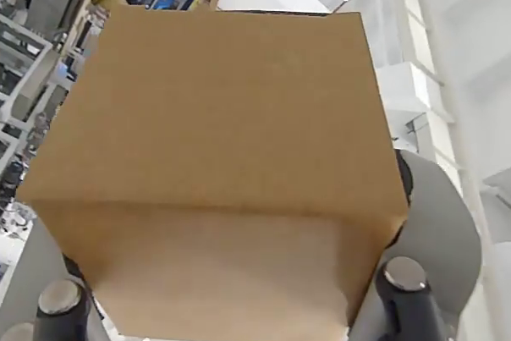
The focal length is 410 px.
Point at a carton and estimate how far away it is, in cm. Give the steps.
Location: (214, 133)
Opposite edges: (30, 170), (403, 185)
Apparent size = √((403 − 30)² + (185 − 170)²) = 373 px
True size ≈ 7.7 cm
Distance from the camera = focal length × true size ÷ apparent size = 410 × 7.7 ÷ 373 = 8.5 cm
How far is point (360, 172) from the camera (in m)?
0.085
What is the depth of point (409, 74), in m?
4.916
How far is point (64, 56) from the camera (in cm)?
420.5
